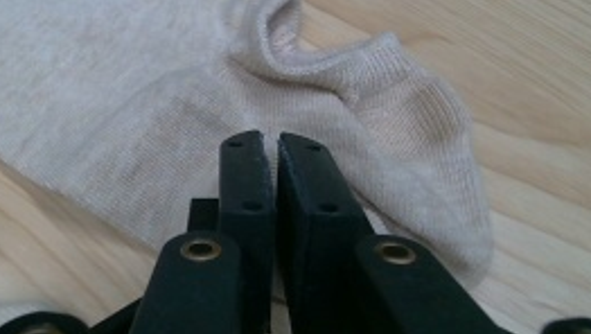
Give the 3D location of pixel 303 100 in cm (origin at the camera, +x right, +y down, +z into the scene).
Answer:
(0.1, -1.5, 11.2)

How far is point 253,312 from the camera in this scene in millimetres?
77

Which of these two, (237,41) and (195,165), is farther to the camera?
(237,41)

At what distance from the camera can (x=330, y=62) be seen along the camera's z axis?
114mm

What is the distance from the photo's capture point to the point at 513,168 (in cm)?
13.1

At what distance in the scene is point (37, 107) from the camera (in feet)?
0.33

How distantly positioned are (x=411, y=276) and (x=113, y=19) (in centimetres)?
9.6

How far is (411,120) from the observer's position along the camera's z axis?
0.371ft

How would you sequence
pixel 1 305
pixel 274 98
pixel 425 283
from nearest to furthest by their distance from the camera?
pixel 425 283 < pixel 1 305 < pixel 274 98

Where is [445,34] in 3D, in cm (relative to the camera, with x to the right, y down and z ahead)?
(4.3, -3.9, 14.9)

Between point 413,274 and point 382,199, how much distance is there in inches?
1.35

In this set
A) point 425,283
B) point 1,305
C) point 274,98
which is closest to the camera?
point 425,283

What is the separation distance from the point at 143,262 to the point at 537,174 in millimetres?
99

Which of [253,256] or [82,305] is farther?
[82,305]

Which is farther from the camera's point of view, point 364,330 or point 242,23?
point 242,23

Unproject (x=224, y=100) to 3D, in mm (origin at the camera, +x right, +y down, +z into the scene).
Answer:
(-16, -15, 108)

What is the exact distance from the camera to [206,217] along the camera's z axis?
0.273ft

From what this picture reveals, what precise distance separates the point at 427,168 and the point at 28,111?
0.280ft

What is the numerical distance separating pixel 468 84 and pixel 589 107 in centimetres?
3.4

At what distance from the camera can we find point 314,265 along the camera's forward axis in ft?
0.25

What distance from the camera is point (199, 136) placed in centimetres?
10.1

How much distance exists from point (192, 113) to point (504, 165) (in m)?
0.08

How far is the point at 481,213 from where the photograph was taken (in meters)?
0.11
